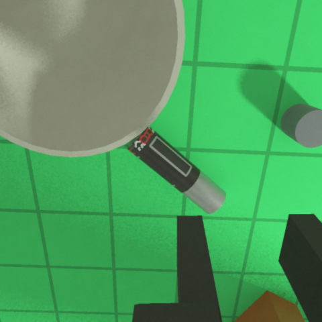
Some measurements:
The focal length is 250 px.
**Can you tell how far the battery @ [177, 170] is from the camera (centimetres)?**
14.3

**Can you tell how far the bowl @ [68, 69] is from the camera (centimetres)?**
13.7

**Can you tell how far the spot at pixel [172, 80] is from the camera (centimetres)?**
11.2

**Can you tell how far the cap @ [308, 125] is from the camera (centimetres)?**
12.9

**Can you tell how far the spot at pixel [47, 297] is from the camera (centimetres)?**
21.0

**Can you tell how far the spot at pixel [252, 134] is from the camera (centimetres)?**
15.1

